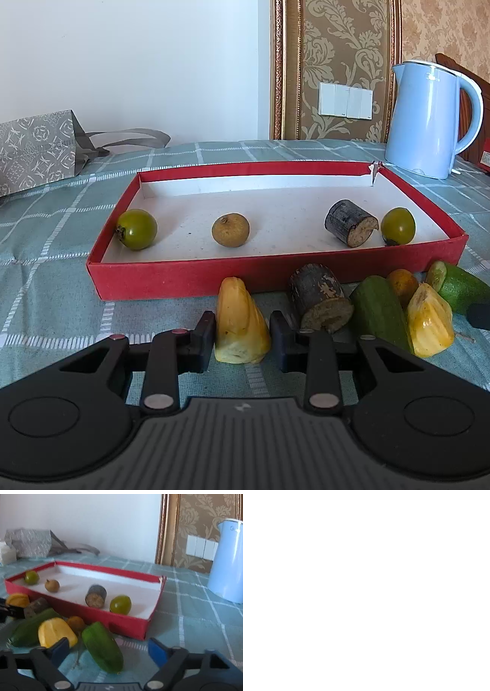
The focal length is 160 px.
Operator: closer to camera: the small orange fruit seen at 75,623 or the long green fruit seen at 103,647?
Robot: That's the long green fruit.
Operator: Which is the more distant of the spot at 147,536 and the spot at 162,501?
Robot: I think the spot at 147,536.
Operator: I'm wondering how far the long green fruit seen at 103,647 is from the small orange fruit seen at 75,623. I need it in m. Roughly is fine.
Robot: roughly 0.06 meters
Operator: Which is more close to camera, the spot at 143,594 or the spot at 14,507?
Robot: The closer one is the spot at 143,594.
